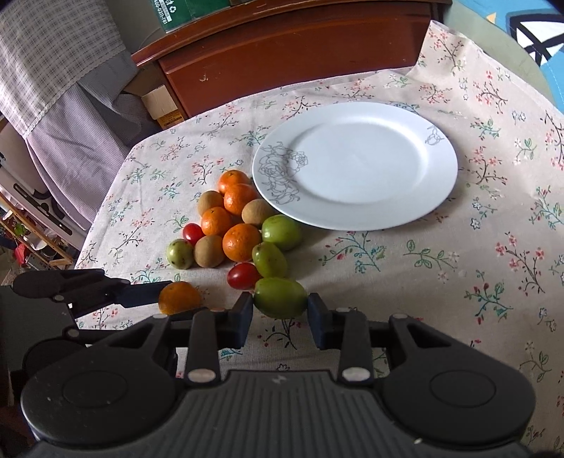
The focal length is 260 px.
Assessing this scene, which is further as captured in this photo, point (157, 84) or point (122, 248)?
point (157, 84)

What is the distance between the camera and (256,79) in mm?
359

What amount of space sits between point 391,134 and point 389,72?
0.154m

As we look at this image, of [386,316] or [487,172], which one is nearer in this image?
[386,316]

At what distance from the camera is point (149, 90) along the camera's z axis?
1.737 ft

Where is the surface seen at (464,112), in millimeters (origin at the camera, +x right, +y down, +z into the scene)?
(238, -159, 245)

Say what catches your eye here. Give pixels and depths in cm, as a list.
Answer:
- cherry tomato (243, 276): 19.8 cm
- white plate (440, 197): 18.3 cm
- green fruit (280, 298): 13.8 cm

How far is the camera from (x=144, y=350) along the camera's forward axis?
6.3cm

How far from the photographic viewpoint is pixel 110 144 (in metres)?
0.492

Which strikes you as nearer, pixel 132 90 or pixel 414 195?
pixel 414 195

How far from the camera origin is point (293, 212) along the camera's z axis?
21.1 cm

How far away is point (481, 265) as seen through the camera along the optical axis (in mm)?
156

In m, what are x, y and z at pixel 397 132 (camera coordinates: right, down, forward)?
(0.133, -0.117, 0.255)

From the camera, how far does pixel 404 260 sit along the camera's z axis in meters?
0.181

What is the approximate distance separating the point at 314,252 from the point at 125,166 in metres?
0.387

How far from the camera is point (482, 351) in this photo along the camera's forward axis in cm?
12.3

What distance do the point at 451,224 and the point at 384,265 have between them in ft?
0.230

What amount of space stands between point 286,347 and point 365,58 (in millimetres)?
397
